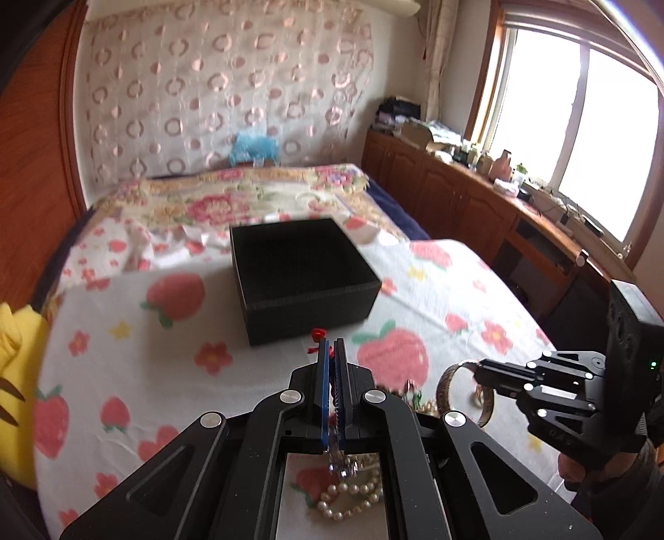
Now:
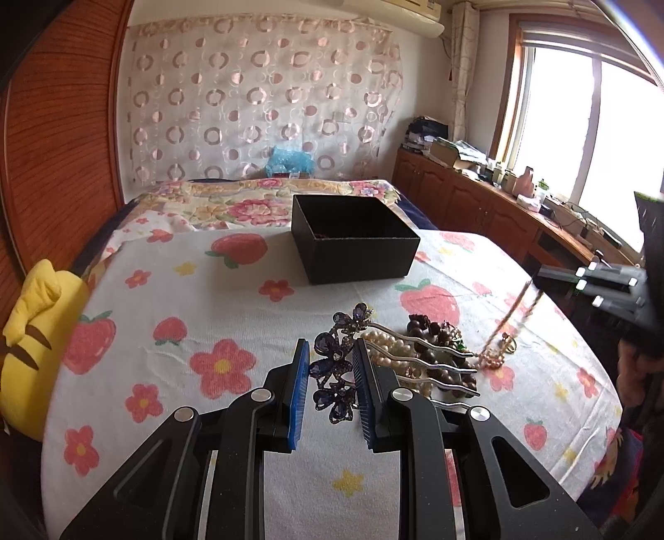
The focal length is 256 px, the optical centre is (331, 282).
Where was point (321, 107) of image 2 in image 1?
[285, 90]
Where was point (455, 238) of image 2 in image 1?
[428, 251]
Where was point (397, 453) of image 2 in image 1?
[348, 538]
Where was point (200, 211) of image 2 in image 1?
[158, 214]
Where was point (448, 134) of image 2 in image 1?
[421, 114]
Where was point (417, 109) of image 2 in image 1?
[388, 89]
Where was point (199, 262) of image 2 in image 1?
[133, 320]
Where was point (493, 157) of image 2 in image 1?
[468, 137]
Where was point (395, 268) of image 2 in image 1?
[352, 314]
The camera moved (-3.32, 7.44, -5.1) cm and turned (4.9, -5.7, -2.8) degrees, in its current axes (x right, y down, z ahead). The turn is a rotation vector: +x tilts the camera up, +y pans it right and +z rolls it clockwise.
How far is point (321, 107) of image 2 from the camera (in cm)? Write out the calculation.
Match in image 1: (285, 90)
Lens distortion: too large to triangulate
Estimated depth ≈ 170.2 cm
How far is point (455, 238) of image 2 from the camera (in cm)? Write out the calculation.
Match in image 1: (428, 251)
Lens distortion: too large to triangulate
Estimated depth ≈ 44.2 cm
